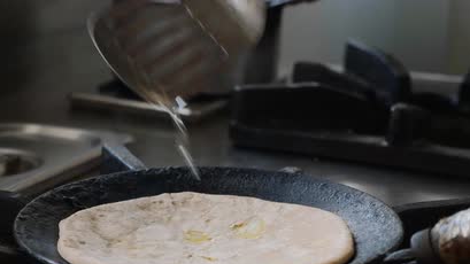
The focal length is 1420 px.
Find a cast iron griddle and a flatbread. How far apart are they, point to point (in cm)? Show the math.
Cast iron griddle: at (231, 181), depth ≈ 108.6 cm
Flatbread: at (205, 240), depth ≈ 99.2 cm
Gap in the image plane ≈ 4.7 cm
Depth gap = 108.6 - 99.2 = 9.4 cm
Distance = √(gap in the image plane² + depth gap²) = √(4.7² + 9.4²) = 10.5 cm
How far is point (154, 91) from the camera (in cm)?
119.3
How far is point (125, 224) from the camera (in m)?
1.007
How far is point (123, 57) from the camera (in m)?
1.182
